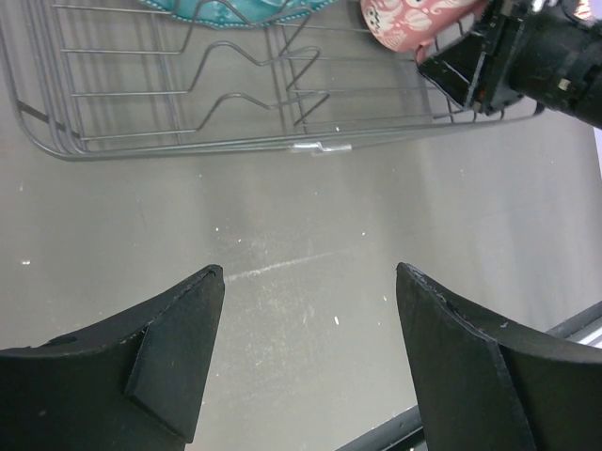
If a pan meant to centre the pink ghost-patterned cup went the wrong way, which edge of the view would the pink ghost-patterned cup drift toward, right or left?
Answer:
right
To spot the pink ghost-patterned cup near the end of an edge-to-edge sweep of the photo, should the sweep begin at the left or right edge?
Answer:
left
